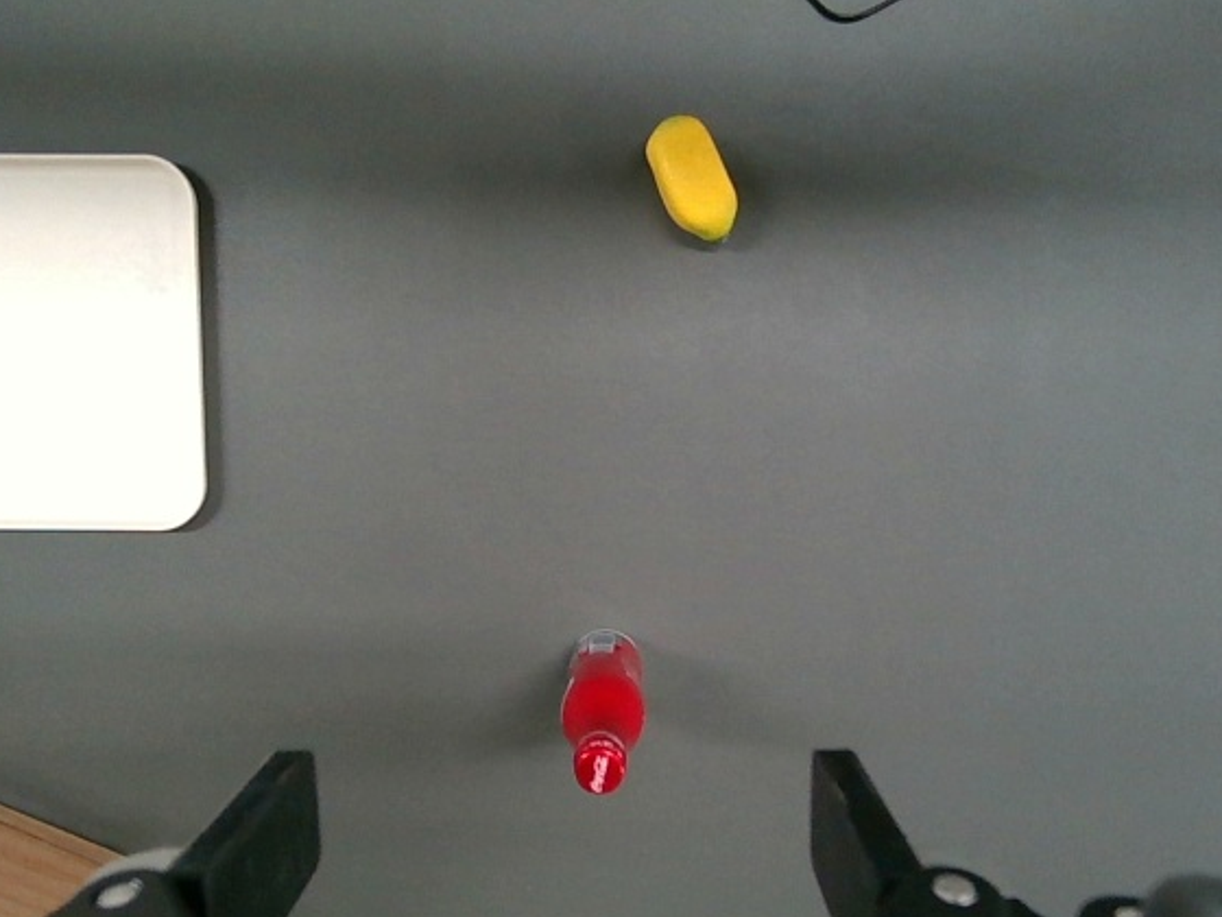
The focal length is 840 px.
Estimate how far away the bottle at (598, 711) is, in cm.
52.6
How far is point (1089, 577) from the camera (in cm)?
62.1
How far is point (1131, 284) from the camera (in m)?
0.602
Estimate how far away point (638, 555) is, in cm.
62.0
